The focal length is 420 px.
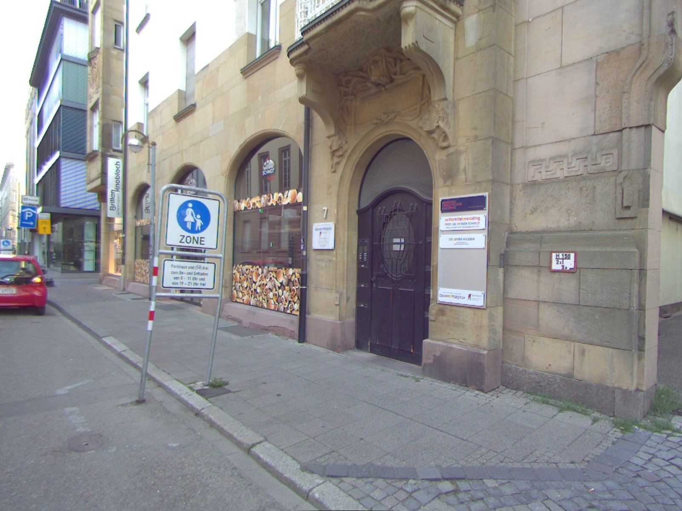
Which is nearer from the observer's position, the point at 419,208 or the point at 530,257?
the point at 530,257

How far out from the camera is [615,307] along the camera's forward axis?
3.75 m

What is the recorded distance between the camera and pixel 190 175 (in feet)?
37.7

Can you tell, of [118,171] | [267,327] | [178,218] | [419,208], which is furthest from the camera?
[118,171]

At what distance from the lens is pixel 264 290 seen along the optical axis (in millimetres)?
8450

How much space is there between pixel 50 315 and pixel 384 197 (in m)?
8.98

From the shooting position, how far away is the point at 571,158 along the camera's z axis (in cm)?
415

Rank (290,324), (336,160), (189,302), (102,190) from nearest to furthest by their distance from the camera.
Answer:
(336,160)
(290,324)
(189,302)
(102,190)

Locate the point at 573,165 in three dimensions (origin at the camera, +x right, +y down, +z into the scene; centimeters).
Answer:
(234, -87, 416)

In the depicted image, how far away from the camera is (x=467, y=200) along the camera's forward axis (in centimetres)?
458

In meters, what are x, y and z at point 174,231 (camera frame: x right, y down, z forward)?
(-1.87, -0.26, 4.77)

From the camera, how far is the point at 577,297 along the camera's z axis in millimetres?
4008

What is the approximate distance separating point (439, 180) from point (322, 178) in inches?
90.8

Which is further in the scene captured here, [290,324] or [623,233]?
[290,324]

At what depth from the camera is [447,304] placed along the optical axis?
15.7 feet

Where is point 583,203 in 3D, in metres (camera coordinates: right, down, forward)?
(2.37, -0.49, 4.05)

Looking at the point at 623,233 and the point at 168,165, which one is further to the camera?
the point at 168,165

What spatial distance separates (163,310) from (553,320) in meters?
8.70

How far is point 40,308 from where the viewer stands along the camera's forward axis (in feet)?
36.1

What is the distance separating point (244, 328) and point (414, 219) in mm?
4218

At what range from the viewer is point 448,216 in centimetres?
476

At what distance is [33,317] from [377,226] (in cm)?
860

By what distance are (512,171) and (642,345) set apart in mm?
3576
